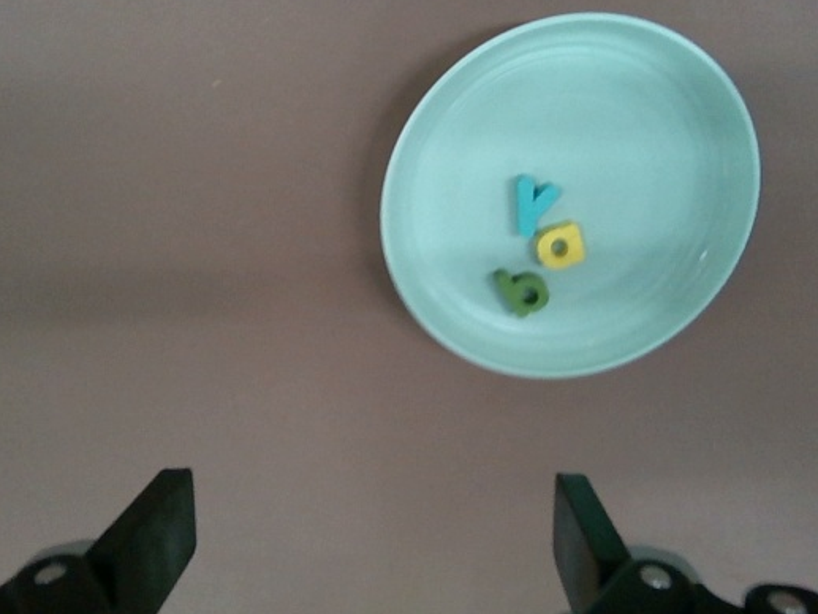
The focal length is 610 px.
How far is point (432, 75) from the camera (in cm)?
31.1
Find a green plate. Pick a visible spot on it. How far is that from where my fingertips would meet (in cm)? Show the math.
Where the fingertips would meet: at (379, 486), depth ≈ 16.4 cm
Green plate: at (630, 103), depth ≈ 31.4 cm
Forward = object depth - fingertip depth = 31.4 - 16.4 = 15.0 cm
Right of the fingertips ≈ 11.9 cm
Down from the fingertips ≈ -14.2 cm
Distance = sqrt(forward^2 + right^2 + down^2) = sqrt(15.0^2 + 11.9^2 + (-14.2)^2) = 23.8 cm
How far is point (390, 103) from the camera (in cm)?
31.5
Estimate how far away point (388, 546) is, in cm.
44.3
